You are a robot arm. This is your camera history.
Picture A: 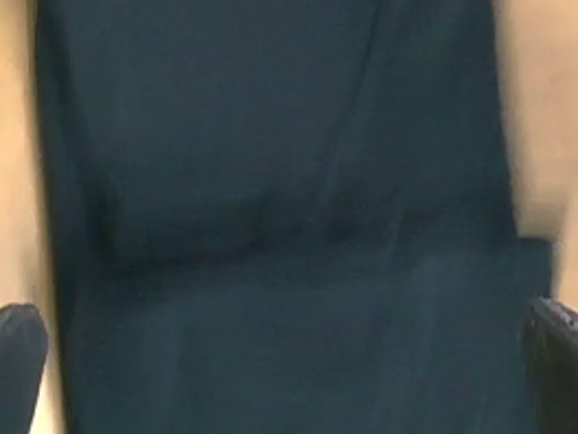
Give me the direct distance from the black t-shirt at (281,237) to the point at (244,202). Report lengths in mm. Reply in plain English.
My estimate is 19 mm.

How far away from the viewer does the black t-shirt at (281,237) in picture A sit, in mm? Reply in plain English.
It's 304 mm away.

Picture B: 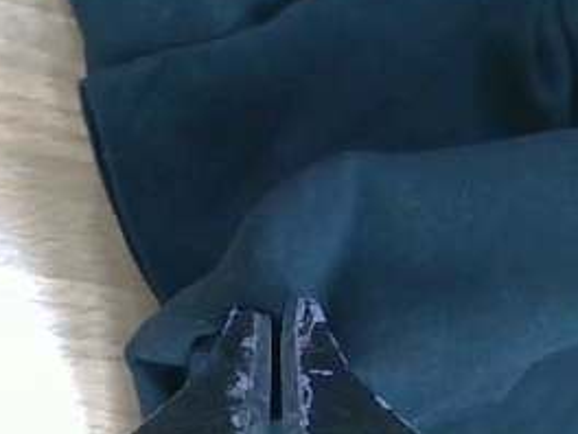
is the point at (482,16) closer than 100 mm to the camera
No

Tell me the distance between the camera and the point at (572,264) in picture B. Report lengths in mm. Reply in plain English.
Looks like 193 mm.

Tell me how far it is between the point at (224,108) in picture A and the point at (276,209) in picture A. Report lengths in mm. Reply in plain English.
They're about 40 mm apart.

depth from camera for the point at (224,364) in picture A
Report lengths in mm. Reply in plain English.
Roughly 292 mm from the viewpoint.

